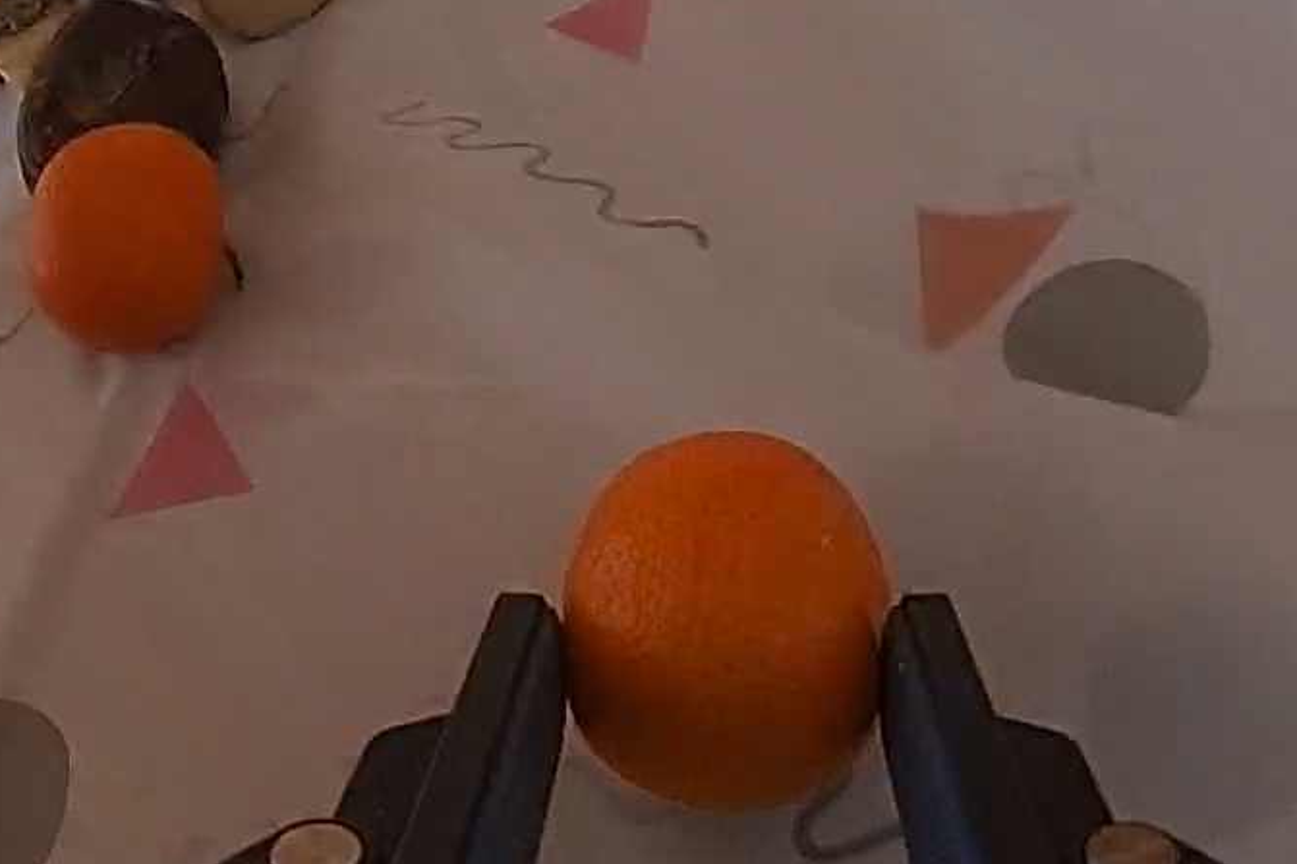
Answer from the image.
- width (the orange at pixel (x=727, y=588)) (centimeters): 3.2
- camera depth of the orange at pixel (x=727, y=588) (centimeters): 11.1
